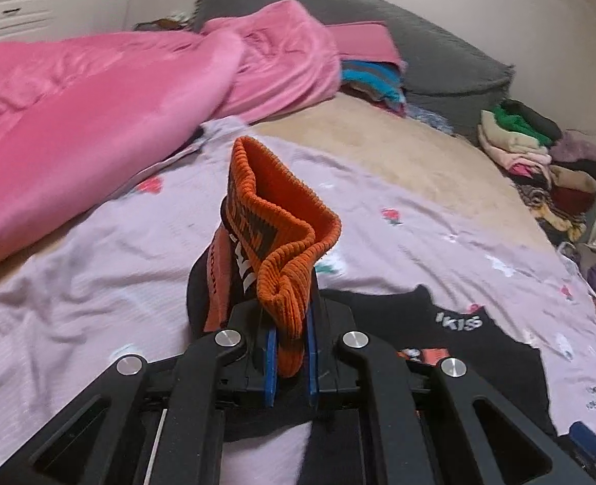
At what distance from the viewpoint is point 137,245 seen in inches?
13.48

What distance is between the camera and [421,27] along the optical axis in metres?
1.57

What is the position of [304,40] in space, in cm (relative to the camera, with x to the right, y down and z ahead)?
(3.0, -78.4, 105.5)

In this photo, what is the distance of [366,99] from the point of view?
1500mm

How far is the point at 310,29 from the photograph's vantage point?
1.10 meters

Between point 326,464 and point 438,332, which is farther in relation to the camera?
point 438,332

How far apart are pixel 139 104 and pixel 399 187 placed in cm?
63.4

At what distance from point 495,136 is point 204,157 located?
1.77m

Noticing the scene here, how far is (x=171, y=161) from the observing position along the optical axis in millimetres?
493

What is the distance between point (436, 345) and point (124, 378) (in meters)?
0.40

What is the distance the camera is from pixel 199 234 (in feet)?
1.36

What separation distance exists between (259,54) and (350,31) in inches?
32.46

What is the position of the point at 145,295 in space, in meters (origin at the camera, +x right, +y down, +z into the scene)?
(-0.163, 0.061, 0.309)

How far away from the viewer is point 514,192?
1.26m

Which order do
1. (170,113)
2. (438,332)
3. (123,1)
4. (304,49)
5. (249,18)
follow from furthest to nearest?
(123,1) → (249,18) → (304,49) → (170,113) → (438,332)

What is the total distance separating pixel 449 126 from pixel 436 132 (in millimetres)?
302

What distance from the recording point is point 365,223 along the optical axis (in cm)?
54.2

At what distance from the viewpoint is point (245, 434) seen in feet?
0.79

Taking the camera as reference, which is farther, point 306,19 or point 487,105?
point 487,105

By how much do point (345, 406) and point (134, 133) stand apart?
1.492 ft

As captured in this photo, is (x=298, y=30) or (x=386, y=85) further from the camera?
(x=386, y=85)

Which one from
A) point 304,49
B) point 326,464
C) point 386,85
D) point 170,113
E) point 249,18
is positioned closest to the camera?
point 326,464

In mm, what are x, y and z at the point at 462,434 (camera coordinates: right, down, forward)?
(32, 38, 47)
